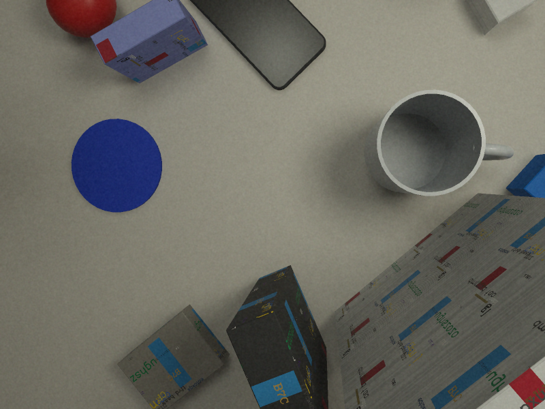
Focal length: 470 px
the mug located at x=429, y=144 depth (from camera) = 46 centimetres
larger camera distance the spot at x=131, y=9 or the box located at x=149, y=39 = The spot at x=131, y=9
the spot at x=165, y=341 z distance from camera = 48 centimetres
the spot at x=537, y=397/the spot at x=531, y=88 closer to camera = The spot at x=537, y=397
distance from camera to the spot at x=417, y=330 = 29 centimetres
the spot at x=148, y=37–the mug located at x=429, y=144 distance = 28 centimetres
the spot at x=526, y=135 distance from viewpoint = 46 centimetres
